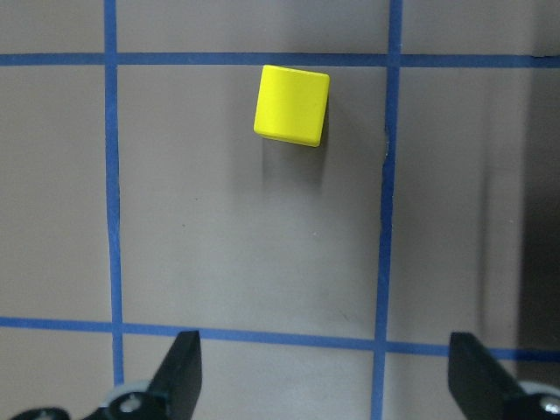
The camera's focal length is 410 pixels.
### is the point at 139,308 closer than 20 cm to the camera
nope

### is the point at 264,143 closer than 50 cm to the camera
yep

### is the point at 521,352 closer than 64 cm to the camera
yep

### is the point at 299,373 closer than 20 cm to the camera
nope

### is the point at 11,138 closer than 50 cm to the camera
yep

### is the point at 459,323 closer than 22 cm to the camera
nope

